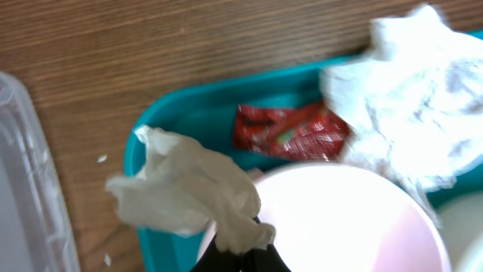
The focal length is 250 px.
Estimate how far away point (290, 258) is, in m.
0.123
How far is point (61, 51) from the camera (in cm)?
16.2
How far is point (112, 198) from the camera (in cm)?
17.0
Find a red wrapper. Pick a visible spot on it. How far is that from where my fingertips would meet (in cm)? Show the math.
Where the fingertips would meet: at (239, 223), depth ≈ 9.5 cm
Red wrapper: at (300, 134), depth ≈ 14.0 cm
Ahead = object depth − fingertip depth = 14.0 − 9.5 = 4.5 cm
Right of the fingertips ≈ 3.4 cm
Down from the fingertips ≈ -3.5 cm
Total distance = √(ahead² + right² + down²) = √(4.5² + 3.4² + (-3.5)²) = 6.6 cm
